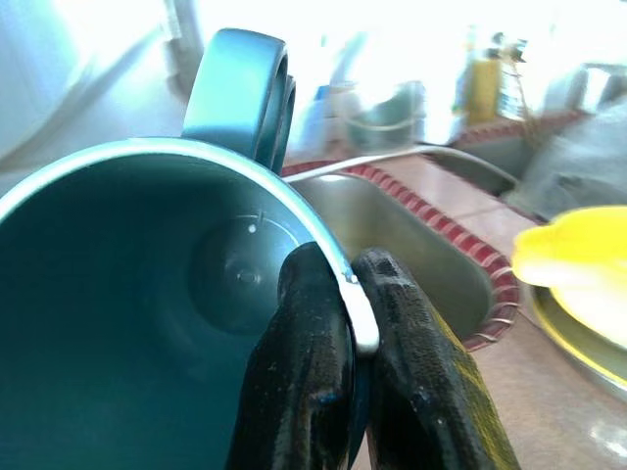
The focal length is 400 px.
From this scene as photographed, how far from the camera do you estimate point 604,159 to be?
55.6 cm

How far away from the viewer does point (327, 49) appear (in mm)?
450

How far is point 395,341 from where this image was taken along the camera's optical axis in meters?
0.062

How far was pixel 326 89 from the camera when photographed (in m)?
0.496

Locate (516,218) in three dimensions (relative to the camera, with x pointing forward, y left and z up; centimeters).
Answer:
(37.8, -19.5, 1.5)

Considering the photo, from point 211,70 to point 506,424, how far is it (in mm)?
216

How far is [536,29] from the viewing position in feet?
1.840

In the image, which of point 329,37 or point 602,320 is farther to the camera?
point 329,37

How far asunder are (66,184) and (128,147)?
15 mm

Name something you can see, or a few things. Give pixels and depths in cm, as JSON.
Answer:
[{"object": "teal mug", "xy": [147, 294], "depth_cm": 12.9}]

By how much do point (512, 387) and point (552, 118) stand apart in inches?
22.66

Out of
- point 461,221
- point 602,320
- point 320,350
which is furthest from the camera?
point 461,221

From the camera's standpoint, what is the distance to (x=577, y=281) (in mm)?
201

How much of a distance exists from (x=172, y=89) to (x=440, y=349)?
19.52 inches

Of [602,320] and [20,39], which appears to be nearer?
[602,320]

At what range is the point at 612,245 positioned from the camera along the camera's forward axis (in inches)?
9.77

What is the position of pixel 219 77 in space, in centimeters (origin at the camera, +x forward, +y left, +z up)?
(9.1, 2.2, 3.6)

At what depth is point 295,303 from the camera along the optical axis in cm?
6.7
